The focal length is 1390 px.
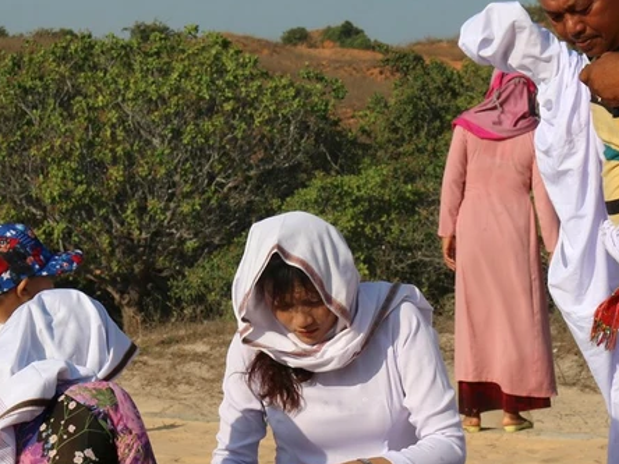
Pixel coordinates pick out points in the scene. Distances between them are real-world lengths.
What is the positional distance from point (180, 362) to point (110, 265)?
79.8 inches

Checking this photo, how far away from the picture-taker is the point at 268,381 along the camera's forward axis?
133 inches

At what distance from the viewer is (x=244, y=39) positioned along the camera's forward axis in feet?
150

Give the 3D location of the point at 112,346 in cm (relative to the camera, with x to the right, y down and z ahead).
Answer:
(-46, 27, 328)

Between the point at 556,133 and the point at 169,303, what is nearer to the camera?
the point at 556,133

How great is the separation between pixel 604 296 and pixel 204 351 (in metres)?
7.77

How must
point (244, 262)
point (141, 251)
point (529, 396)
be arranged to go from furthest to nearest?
1. point (141, 251)
2. point (529, 396)
3. point (244, 262)

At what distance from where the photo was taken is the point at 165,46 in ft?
45.4

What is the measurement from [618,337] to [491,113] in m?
4.29

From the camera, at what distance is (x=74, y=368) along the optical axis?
318 cm

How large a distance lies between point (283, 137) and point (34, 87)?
2512mm

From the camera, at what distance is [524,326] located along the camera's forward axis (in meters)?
7.87

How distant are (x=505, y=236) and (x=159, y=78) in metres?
6.18

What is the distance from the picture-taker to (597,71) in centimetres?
312

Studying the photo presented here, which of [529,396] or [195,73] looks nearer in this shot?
[529,396]

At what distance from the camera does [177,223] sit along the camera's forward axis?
13042mm

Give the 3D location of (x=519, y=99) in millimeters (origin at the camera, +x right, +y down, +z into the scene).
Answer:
(1188, -750, 7813)

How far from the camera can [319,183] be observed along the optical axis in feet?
40.1

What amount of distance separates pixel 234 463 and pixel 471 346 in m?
4.67

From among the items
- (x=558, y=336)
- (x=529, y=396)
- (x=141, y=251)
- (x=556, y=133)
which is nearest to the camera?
(x=556, y=133)

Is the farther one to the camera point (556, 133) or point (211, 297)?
point (211, 297)

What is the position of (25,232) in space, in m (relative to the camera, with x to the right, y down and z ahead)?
(-0.87, 0.00, 4.26)

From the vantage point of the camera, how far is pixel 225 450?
3.44 m
